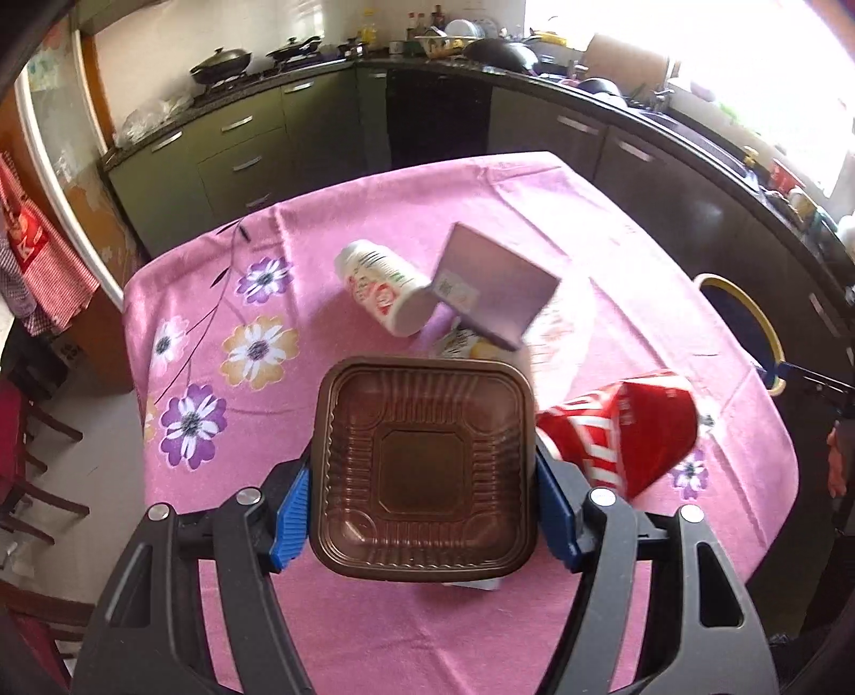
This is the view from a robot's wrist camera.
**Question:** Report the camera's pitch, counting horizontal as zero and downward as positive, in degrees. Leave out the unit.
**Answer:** 56

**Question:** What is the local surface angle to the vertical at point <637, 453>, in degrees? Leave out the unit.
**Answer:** 68

